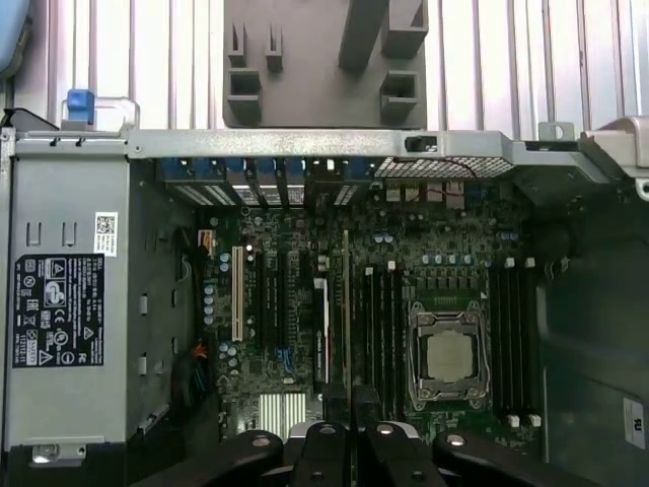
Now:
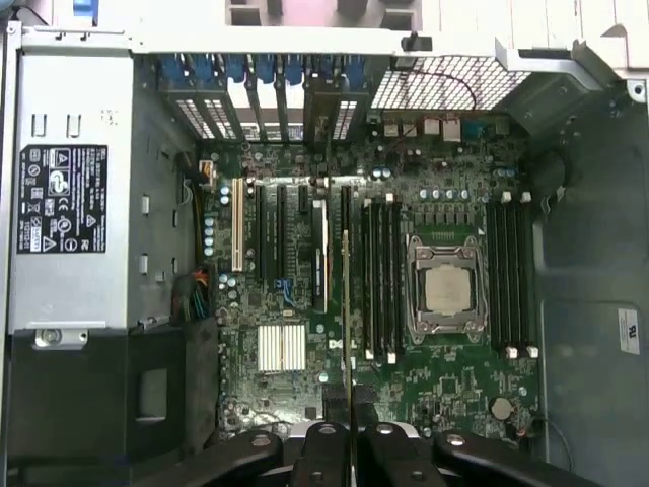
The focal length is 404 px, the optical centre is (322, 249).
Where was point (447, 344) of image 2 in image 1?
[449, 410]
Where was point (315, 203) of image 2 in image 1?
[316, 281]
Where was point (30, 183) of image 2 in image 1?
[26, 294]
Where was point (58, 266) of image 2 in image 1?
[55, 381]
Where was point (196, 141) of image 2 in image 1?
[194, 208]
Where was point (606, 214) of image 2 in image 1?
[612, 298]
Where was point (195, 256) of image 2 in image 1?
[194, 325]
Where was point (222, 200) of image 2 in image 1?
[222, 267]
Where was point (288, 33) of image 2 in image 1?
[289, 136]
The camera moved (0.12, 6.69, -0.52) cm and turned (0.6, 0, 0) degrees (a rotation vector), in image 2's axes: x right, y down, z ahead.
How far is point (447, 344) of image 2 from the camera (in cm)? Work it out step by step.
Match in image 1: (449, 410)
Lens distortion: small
Without the rotation = (449, 410) rotated by (-0.6, 0, 0) degrees = (450, 415)
Disparity in y = 415 - 344 = 71 px
Pixels from centre = 415 - 249 = 166 px
Depth = (focal length · move down - pixels from centre · move ahead) / disparity = (404 · 6.69 - 166 · (-0.52)) / 71 = (2702.76 - (-86.32)) / 71 = 2789.08 / 71 = 39.3 cm
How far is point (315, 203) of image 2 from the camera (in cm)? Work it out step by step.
Match in image 1: (316, 281)
Lens distortion: small
Without the rotation = (316, 281) rotated by (-0.6, 0, 0) degrees = (316, 285)
Disparity in y = 285 - 203 = 82 px
Pixels from centre = 285 - 249 = 36 px
Depth = (focal length · move down - pixels from centre · move ahead) / disparity = (404 · 6.69 - 36 · (-0.52)) / 82 = (2702.76 - (-18.72)) / 82 = 2721.48 / 82 = 33.2 cm
